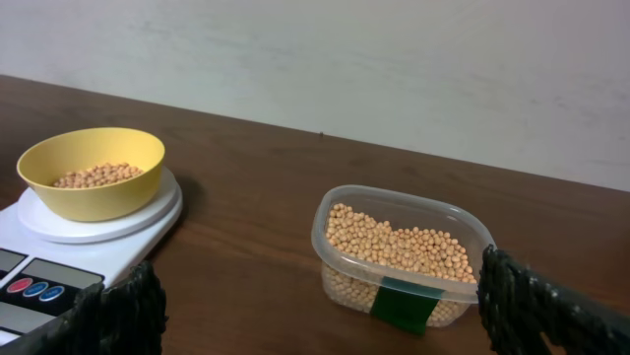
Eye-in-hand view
depth of the point at (338, 265) ... 24.4 centimetres
distance the point at (363, 330) to the point at (562, 112) ... 52.1 centimetres
closer one (the point at (562, 112), the point at (363, 330)) ... The point at (363, 330)
farther object (the point at (462, 333) | the point at (205, 84)) ... The point at (205, 84)
the point at (77, 179) observed depth ... 31.8 centimetres
